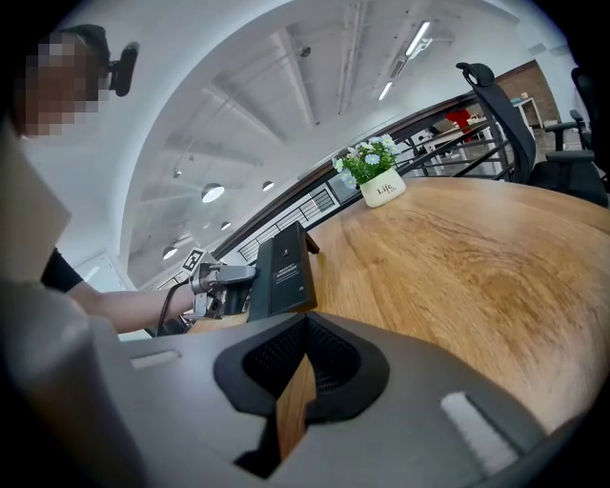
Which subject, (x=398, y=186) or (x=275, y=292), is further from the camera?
(x=398, y=186)

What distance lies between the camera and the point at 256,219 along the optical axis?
0.811 metres

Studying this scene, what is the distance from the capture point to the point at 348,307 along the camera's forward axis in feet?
0.514

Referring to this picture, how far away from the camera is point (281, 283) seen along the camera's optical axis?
8.67 inches

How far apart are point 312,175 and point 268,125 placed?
4.536m

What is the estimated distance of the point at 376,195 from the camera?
0.363m

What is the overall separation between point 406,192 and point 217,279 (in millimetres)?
502

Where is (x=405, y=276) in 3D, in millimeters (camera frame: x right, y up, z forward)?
(110, -39, 139)

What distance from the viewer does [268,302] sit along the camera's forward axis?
0.691 ft

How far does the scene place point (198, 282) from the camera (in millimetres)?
241

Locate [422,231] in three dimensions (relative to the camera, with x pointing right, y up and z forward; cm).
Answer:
(17.1, 1.5, 17.9)

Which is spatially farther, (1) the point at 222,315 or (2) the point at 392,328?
(1) the point at 222,315

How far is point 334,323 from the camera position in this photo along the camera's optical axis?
0.282 ft

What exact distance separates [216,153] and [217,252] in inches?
152.24

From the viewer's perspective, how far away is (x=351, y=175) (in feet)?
1.141

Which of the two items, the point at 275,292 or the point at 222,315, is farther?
the point at 222,315

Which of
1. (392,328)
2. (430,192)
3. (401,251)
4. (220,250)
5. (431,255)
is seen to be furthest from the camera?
(220,250)

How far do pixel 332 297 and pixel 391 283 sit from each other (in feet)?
0.262

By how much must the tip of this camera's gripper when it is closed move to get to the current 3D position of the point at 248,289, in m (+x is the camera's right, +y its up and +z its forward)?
(-0.117, -0.049, 0.179)

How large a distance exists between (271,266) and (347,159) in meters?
0.324

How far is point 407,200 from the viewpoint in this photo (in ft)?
0.958

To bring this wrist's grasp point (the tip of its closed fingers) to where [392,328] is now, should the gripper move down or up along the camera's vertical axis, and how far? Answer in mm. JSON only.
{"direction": "down", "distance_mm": 22}

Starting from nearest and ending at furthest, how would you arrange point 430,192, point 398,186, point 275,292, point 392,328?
point 392,328
point 275,292
point 430,192
point 398,186

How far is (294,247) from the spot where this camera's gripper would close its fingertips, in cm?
15.9

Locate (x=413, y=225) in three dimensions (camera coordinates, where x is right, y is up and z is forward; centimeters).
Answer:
(17.5, 2.6, 20.5)

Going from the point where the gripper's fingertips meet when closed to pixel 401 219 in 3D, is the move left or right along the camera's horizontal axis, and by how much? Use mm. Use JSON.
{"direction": "right", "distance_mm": 186}

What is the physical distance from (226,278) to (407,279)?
293 mm
